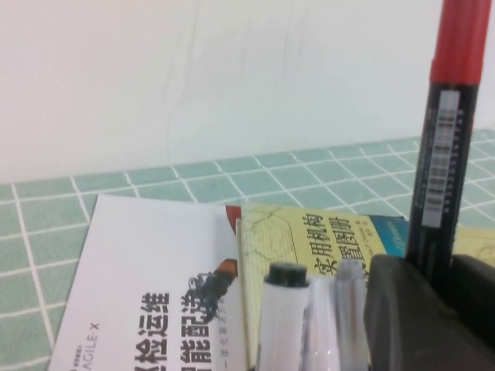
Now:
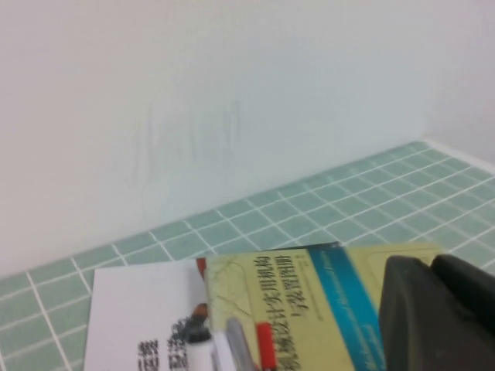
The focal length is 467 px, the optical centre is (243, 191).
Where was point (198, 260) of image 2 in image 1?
[228, 207]
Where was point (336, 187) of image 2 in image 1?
[397, 158]
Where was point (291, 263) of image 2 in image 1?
[349, 229]
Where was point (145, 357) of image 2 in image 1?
[149, 313]
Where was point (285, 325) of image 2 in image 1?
hidden
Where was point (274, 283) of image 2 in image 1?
[329, 248]
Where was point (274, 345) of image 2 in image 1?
hidden
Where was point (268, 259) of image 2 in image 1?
[321, 219]
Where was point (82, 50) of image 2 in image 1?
out of view
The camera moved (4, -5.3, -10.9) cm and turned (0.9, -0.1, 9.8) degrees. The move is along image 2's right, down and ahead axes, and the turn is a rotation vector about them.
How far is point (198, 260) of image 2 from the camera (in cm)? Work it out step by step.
Same point in image 1: (228, 207)
Lens distortion: small
With the camera's turn undone = (228, 207) rotated by (-0.9, 0.1, -9.8) degrees = (232, 217)
Disparity in y = 217 - 260 = -43 px
Pixels from centre = 217 - 191 = 26 px
Depth = (focal length × move down - pixels from centre × move ahead) / disparity = (467 × (-5.3) - 26 × (-10.9)) / (-43) = (-2475.1 - (-283.4)) / (-43) = -2191.7 / (-43) = 51.0 cm
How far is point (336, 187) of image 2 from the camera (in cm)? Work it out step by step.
Same point in image 1: (397, 158)
Lens distortion: small
With the camera's turn undone = (397, 158) rotated by (-0.9, 0.1, -9.8) degrees = (390, 140)
Disparity in x = 390 - 336 = 54 px
Pixels from centre = 390 - 243 = 147 px
Depth = (focal length × move right - pixels from centre × move ahead) / disparity = (467 × 4 - 147 × (-10.9)) / 54 = (1868 - (-1602.3)) / 54 = 3470.3 / 54 = 64.3 cm
